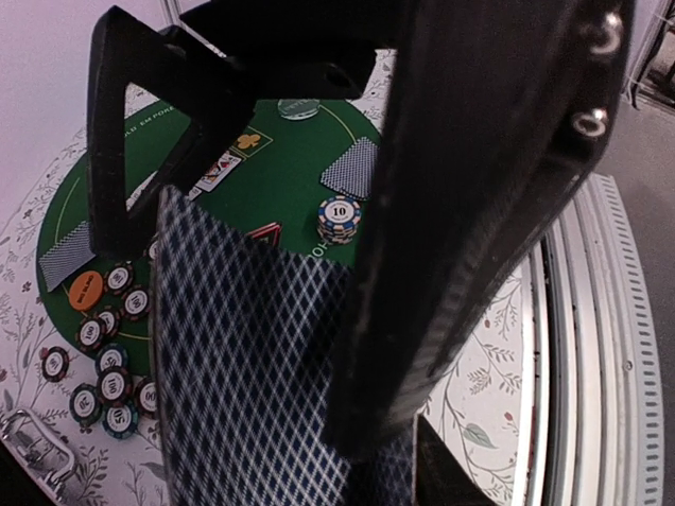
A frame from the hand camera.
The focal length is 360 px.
Which has more distance from the camera: the spot at (256, 337) or the orange button seen at (85, 290)? Answer in a sentence.
Comparing the spot at (256, 337) and the orange button seen at (85, 290), the more distant object is the orange button seen at (85, 290).

Estimate how far from the lens the spot at (234, 455) is. Answer in a sentence.
By my estimate, the spot at (234, 455) is 57 millimetres from the camera.

Can you tell how far the spot at (79, 124) is from the camera? Answer in a sentence.
From the lens, the spot at (79, 124) is about 508 millimetres away.

